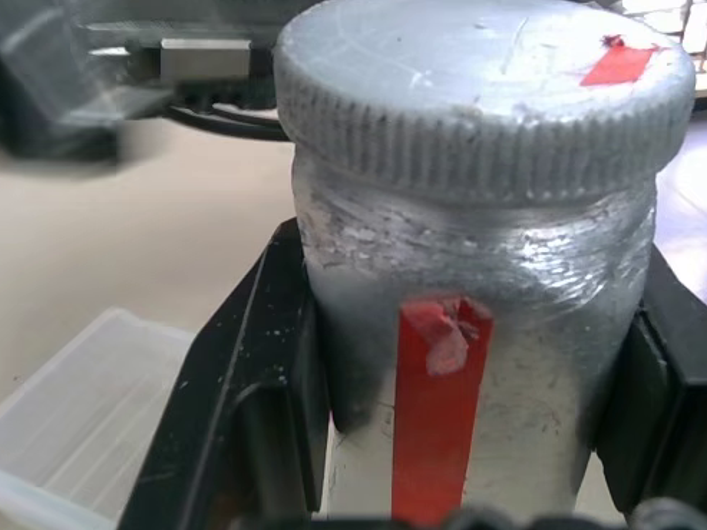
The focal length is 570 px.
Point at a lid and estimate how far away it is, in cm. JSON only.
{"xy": [495, 111], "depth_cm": 5.1}
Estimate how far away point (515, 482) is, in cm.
7.1
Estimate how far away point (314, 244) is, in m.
0.064
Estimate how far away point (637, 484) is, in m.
0.066
